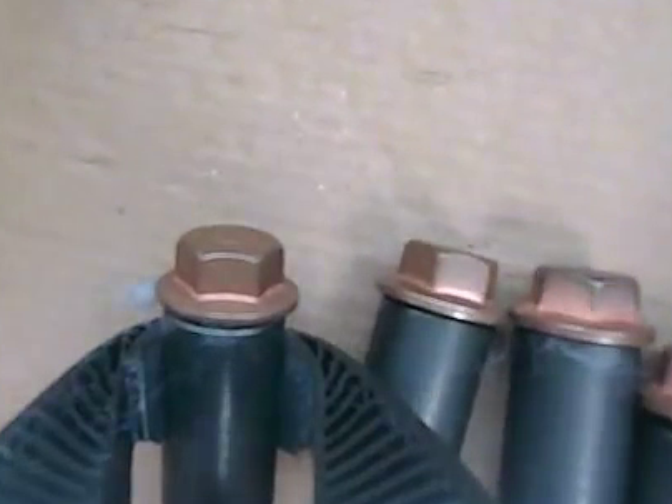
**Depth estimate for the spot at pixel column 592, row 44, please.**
Roughly 146 mm.

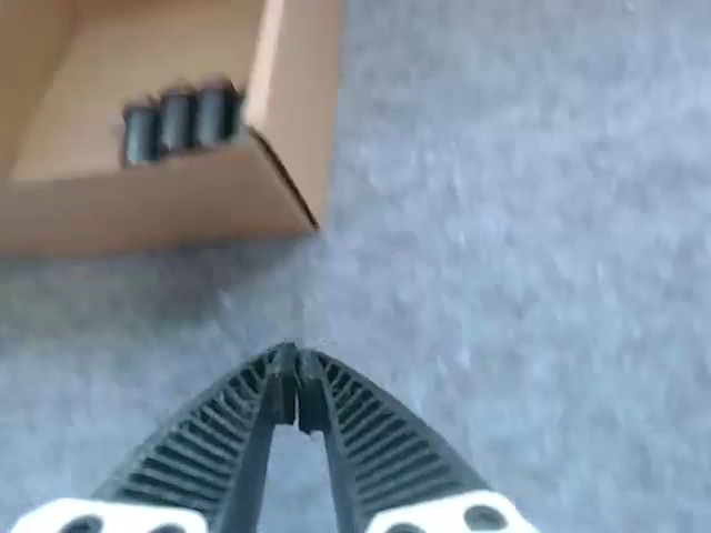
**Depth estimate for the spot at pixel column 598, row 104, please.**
Roughly 180 mm.

